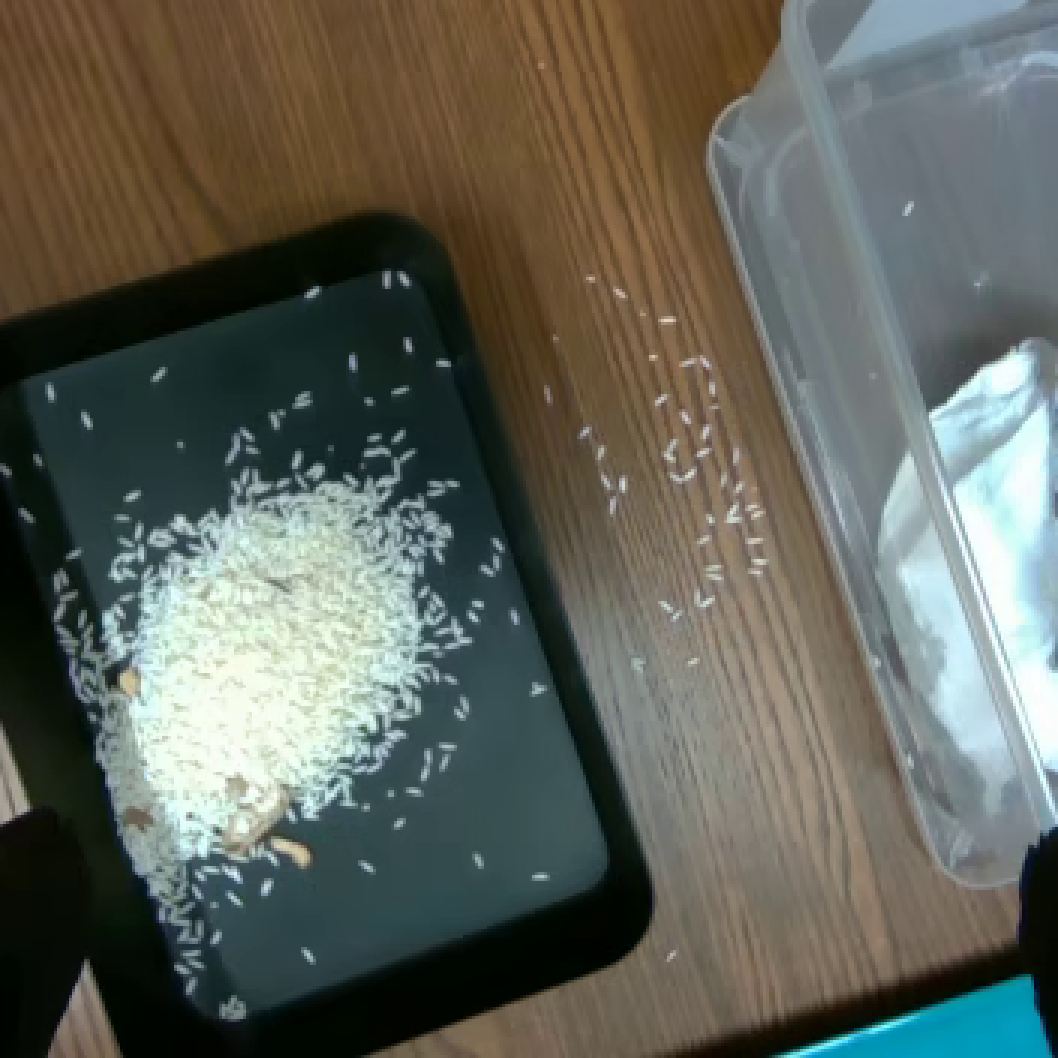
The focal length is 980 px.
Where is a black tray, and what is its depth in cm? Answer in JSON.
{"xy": [443, 936], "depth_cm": 36.9}
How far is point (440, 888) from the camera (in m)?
0.369
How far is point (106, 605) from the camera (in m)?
0.352
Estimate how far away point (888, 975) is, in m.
0.391
